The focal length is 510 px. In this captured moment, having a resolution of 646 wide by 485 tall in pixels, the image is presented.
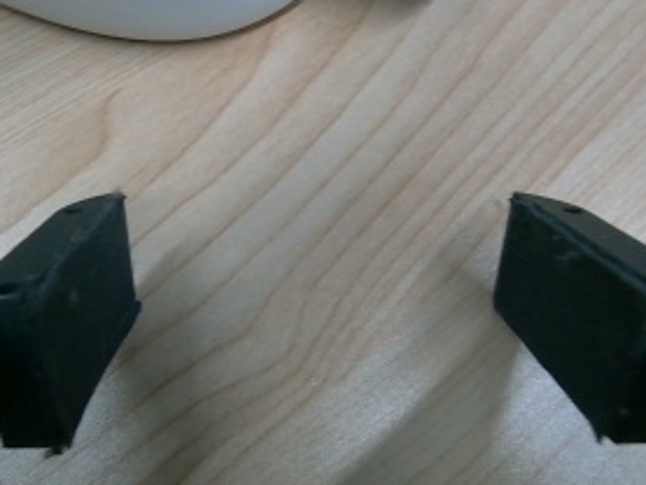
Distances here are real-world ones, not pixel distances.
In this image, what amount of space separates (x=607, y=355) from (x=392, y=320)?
0.130 feet

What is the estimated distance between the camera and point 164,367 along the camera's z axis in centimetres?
9.5

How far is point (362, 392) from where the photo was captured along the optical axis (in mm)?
97

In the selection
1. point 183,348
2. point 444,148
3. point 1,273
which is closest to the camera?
point 1,273

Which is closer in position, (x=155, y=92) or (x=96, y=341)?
(x=96, y=341)

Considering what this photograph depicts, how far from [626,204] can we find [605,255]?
56 mm

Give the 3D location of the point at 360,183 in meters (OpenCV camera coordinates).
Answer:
(0.008, -0.013, 0.116)

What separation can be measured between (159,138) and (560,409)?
4.00 inches

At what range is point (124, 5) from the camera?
115mm

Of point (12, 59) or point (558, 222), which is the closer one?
point (558, 222)

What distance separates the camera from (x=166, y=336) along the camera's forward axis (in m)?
0.098

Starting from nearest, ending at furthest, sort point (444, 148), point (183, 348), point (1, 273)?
point (1, 273)
point (183, 348)
point (444, 148)

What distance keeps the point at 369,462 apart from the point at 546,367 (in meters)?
0.035

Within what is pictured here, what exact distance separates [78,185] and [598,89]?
0.423 feet

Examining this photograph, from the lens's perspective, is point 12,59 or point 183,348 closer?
point 183,348

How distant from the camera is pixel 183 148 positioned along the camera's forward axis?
4.57 inches

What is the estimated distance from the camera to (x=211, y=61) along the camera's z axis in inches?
5.00

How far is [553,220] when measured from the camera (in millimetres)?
84

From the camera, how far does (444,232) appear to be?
0.112m

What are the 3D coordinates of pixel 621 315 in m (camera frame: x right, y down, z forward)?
(0.039, 0.010, 0.070)

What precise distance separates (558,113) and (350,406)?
88 mm

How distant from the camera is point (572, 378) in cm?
8.0

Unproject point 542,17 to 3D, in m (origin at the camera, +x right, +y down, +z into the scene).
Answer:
(0.059, -0.061, 0.142)
